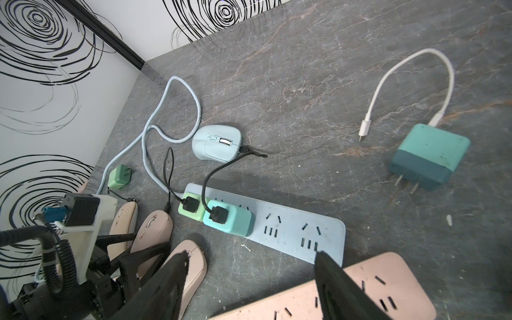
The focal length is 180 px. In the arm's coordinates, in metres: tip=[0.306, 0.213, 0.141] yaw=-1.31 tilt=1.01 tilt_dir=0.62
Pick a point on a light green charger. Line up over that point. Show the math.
Light green charger: pixel (194, 215)
Going straight down, the gripper lands at: (302, 258)
Error right in the picture ≈ -0.103 m
Error up in the picture ≈ 0.038 m
Picture right, in the arm's axes = (cos(yaw), sin(yaw)) = (cos(-1.31), sin(-1.31)) = (0.258, -0.966)
Picture up, in the arm's axes = (-sin(yaw), cos(yaw)) = (0.966, 0.258)
Move = error right · picture right + error up · picture up = -0.103 · (0.258, -0.966) + 0.038 · (0.966, 0.258) = (0.010, 0.109) m
New position = tip + move = (0.306, 0.213) + (0.010, 0.109) = (0.316, 0.322) m
Length of the move = √(0.010² + 0.109²) = 0.109 m
Lined up before moving (within 0.02 m)? 0.109 ≥ 0.02, so no
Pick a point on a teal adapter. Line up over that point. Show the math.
Teal adapter: pixel (429, 155)
Going straight down, the gripper lands at: (302, 258)
Error right in the picture ≈ 0.121 m
Error up in the picture ≈ 0.078 m
Picture right, in the arm's axes = (cos(yaw), sin(yaw)) = (cos(-1.31), sin(-1.31)) = (0.258, -0.966)
Picture up, in the arm's axes = (-sin(yaw), cos(yaw)) = (0.966, 0.258)
Move = error right · picture right + error up · picture up = 0.121 · (0.258, -0.966) + 0.078 · (0.966, 0.258) = (0.107, -0.097) m
New position = tip + move = (0.306, 0.213) + (0.107, -0.097) = (0.413, 0.116) m
Length of the move = √(0.107² + (-0.097)²) = 0.144 m
Lined up before moving (within 0.02 m)? 0.144 ≥ 0.02, so no
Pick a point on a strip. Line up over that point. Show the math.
Strip: pixel (290, 230)
Going straight down, the gripper lands at: (302, 258)
Error right in the picture ≈ -0.010 m
Error up in the picture ≈ 0.024 m
Picture right, in the arm's axes = (cos(yaw), sin(yaw)) = (cos(-1.31), sin(-1.31)) = (0.258, -0.966)
Picture up, in the arm's axes = (-sin(yaw), cos(yaw)) = (0.966, 0.258)
Move = error right · picture right + error up · picture up = -0.010 · (0.258, -0.966) + 0.024 · (0.966, 0.258) = (0.021, 0.016) m
New position = tip + move = (0.306, 0.213) + (0.021, 0.016) = (0.327, 0.229) m
Length of the move = √(0.021² + 0.016²) = 0.026 m
Lined up before moving (within 0.02 m)? 0.026 ≥ 0.02, so no
